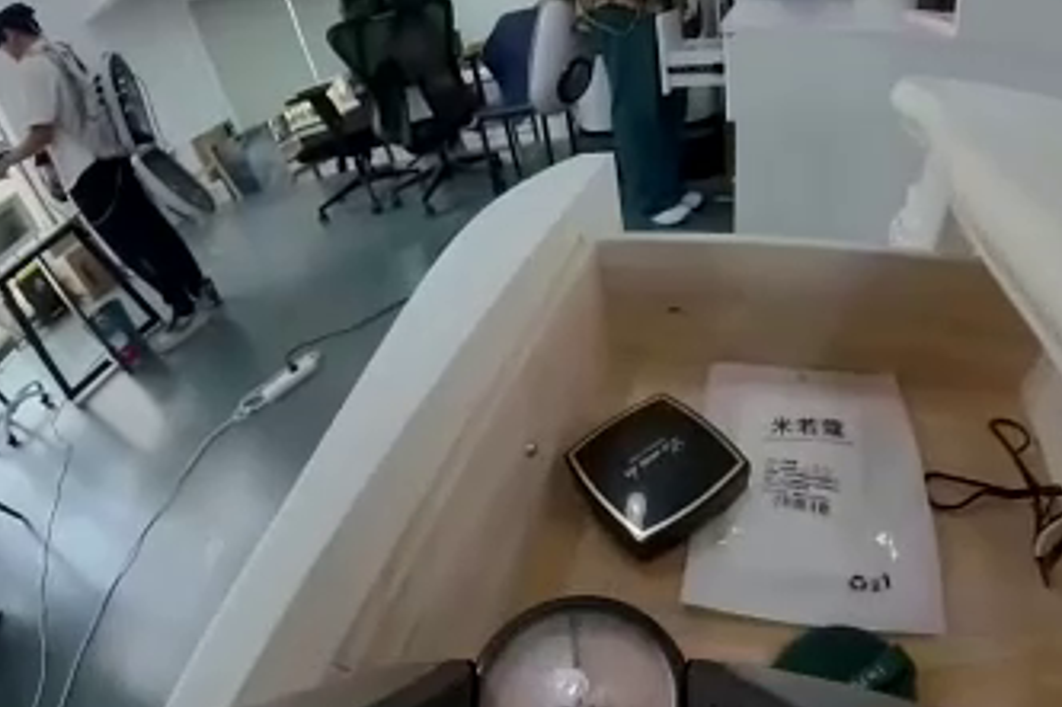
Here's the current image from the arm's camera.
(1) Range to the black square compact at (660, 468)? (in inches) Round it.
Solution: 9
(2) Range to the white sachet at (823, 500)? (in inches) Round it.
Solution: 8
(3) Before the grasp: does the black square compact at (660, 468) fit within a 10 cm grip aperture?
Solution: Yes.
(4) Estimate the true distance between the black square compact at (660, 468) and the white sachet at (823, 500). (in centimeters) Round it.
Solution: 8
